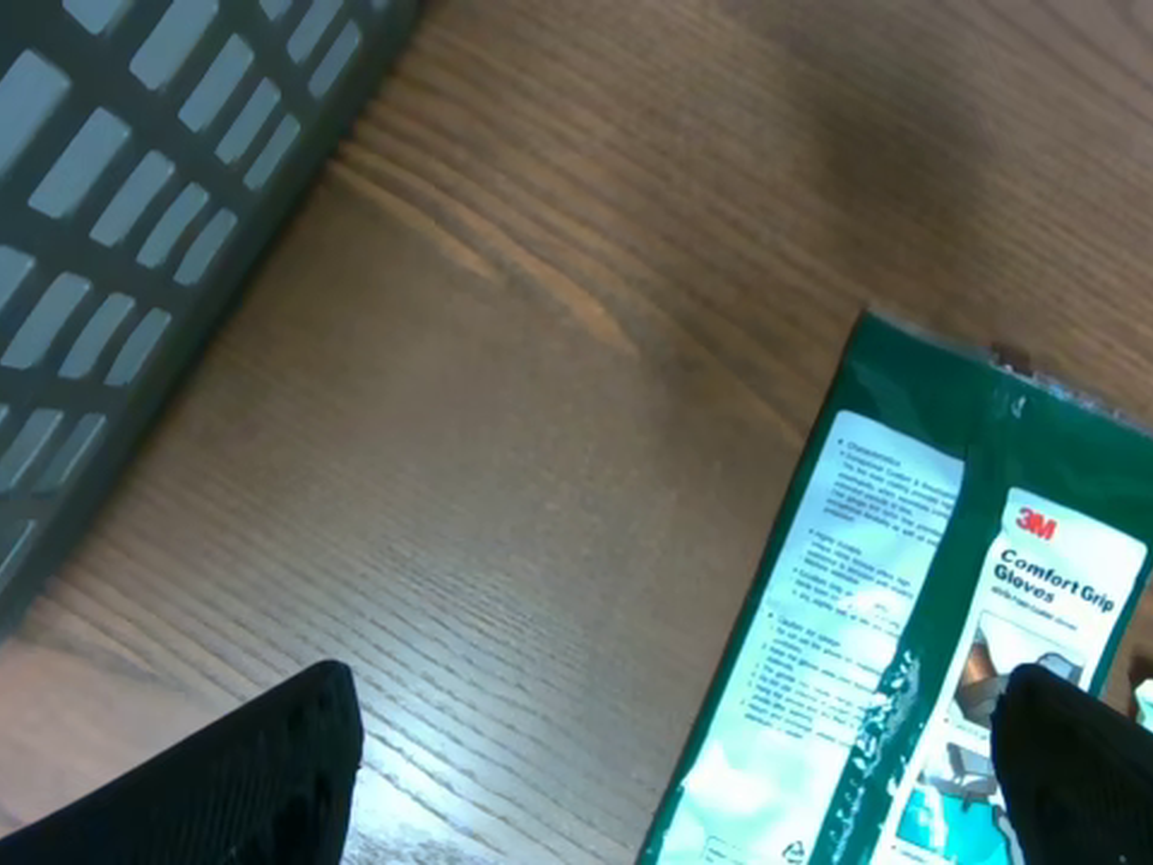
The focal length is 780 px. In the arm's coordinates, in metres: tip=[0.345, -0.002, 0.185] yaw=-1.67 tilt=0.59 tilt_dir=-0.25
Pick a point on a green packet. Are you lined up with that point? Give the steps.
Green packet: pixel (978, 515)
Where the gripper would land: (616, 590)
Gap right in the picture ≈ 0.132 m
Gap up in the picture ≈ 0.029 m
Picture right, in the arm's axes = (cos(yaw), sin(yaw)) = (cos(-1.67), sin(-1.67)) = (-0.099, -0.995)
Picture up, in the arm's axes = (-sin(yaw), cos(yaw)) = (0.995, -0.099)
Move = gap right × picture right + gap up × picture up = 0.132 × (-0.099, -0.995) + 0.029 × (0.995, -0.099) = (0.016, -0.134) m
Goal = tip + move = (0.345, -0.002) + (0.016, -0.134) = (0.361, -0.136) m
Distance to move = √(0.016² + (-0.134)²) = 0.135 m
Lined up (within 0.02 m)? 0.135 ≥ 0.02, so no
